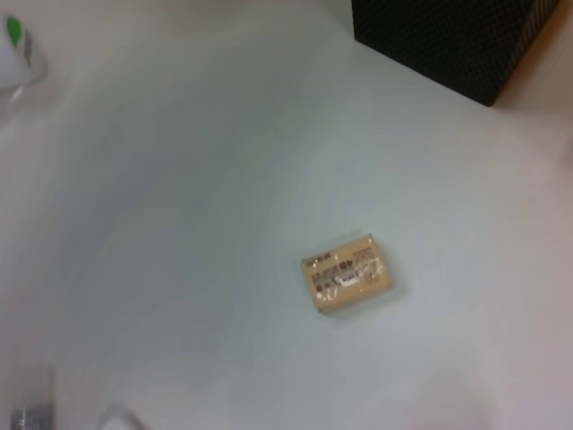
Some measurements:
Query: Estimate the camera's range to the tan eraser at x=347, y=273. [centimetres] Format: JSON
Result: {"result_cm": 21.6}
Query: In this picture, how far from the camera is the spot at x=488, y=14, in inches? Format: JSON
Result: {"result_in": 7.3}
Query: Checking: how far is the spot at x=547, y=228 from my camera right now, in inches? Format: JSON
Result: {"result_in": 8.6}
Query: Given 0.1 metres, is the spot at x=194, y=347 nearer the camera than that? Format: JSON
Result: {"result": false}
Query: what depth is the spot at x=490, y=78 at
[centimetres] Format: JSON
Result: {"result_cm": 21.9}
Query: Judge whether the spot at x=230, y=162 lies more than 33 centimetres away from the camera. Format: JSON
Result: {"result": false}
